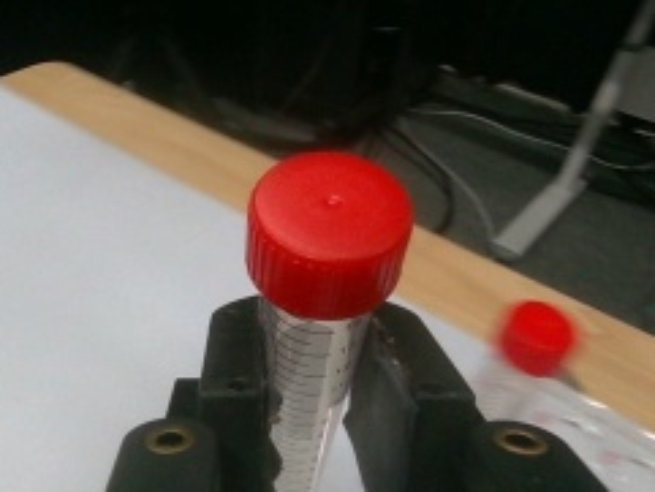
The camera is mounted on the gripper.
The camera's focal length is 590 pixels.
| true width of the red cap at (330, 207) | 18 millimetres |
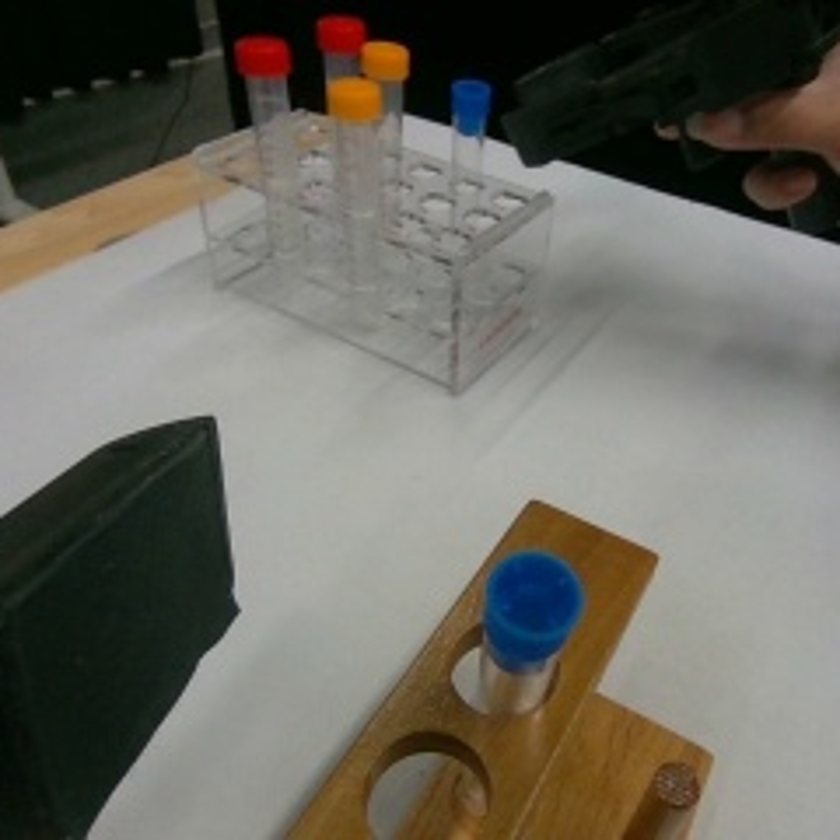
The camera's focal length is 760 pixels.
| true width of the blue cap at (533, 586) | 16 millimetres |
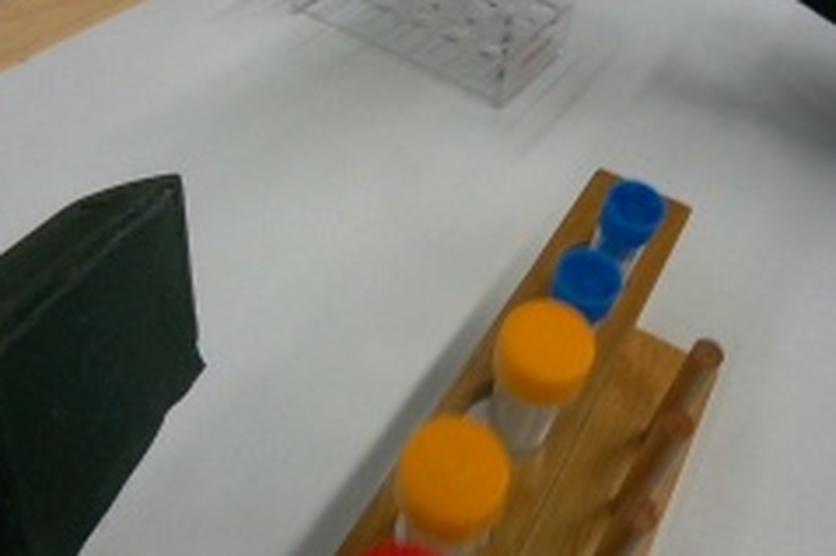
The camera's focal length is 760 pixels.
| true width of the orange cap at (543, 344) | 21 millimetres |
